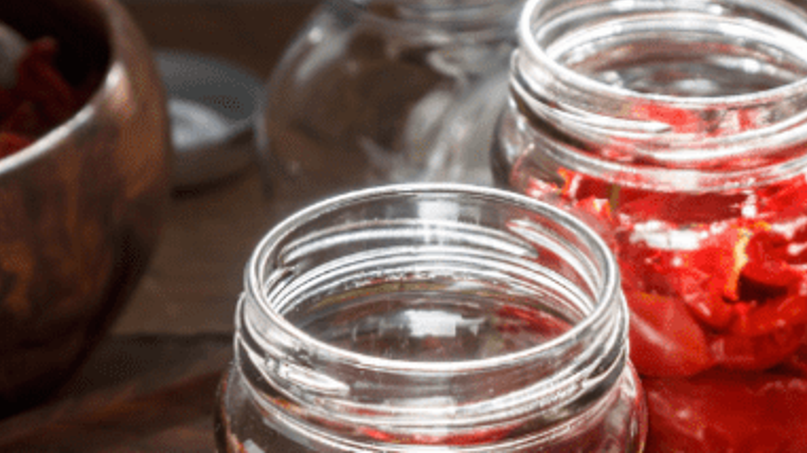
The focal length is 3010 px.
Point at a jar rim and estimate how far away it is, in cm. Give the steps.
Position in the image: (426, 191)
Opposite edges: (248, 269), (621, 286)
Span in pixels = √((621 - 248)² + (286 - 269)²) = 373 px
Actual span ≈ 8.2 cm
Distance = focal length × actual span / span in pixels = 3010 × 8.2 / 373 = 66.2 cm
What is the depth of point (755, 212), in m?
0.717
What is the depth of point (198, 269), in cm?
92.6
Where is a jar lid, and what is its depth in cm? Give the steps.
Position in the image: (208, 115)
Opposite edges: (202, 53), (217, 180)
Span in pixels = √((217 - 202)² + (180 - 53)²) = 128 px
Actual span ≈ 4.2 cm
Distance = focal length × actual span / span in pixels = 3010 × 4.2 / 128 = 98.8 cm
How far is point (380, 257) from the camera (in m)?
0.706
